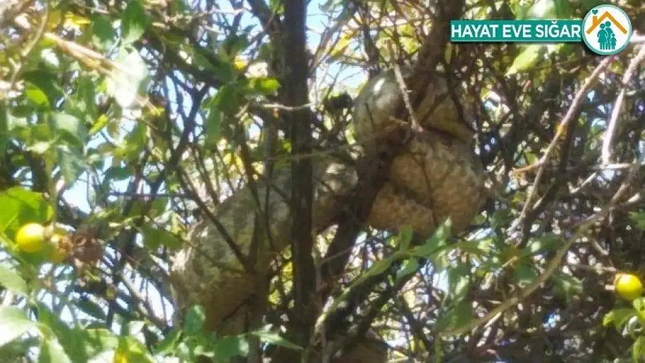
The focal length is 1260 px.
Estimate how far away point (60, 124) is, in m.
1.10
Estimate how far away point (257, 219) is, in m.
1.56
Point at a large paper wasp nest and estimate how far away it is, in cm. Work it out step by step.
Position in the image: (396, 204)
Edge pixels: (176, 290), (468, 129)
Size in the image = sqrt((468 - 176)^2 + (290 - 129)^2) = 333 px
Real size: about 41.9 cm
Depth = focal length * real size / size in the image = 1260 * 41.9 / 333 = 158.5 cm
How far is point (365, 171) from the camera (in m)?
1.57
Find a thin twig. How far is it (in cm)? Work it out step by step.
Position in the image: (560, 134)
Edge pixels: (511, 228), (609, 57)
Size in the image = sqrt((609 - 511)^2 + (228 - 57)^2) = 197 px
Real size: about 19.9 cm
Depth = focal length * real size / size in the image = 1260 * 19.9 / 197 = 127.3 cm
